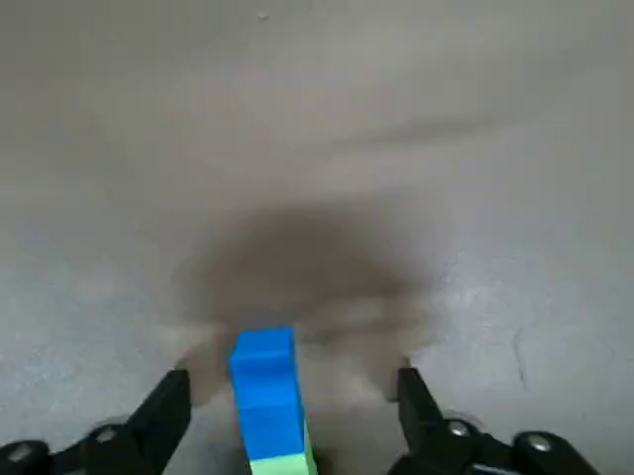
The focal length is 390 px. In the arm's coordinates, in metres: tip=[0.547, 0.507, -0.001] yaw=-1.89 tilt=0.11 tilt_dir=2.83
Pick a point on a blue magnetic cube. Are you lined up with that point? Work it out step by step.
Blue magnetic cube: pixel (263, 356)
Going straight down, the gripper lands at: (297, 373)
Error right in the image ≈ -0.008 m
Error up in the image ≈ 0.025 m
Image right, in the arm's axes = (cos(yaw), sin(yaw)) = (cos(-1.89), sin(-1.89)) = (-0.314, -0.949)
Image up, in the arm's axes = (-sin(yaw), cos(yaw)) = (0.949, -0.314)
Move = error right × image right + error up × image up = -0.008 × (-0.314, -0.949) + 0.025 × (0.949, -0.314) = (0.026, 0.000) m
Target = tip + move = (0.547, 0.507) + (0.026, 0.000) = (0.573, 0.507) m
Distance to move = √(0.026² + 0.000²) = 0.026 m
Lined up (within 0.02 m)? 0.026 ≥ 0.02, so no
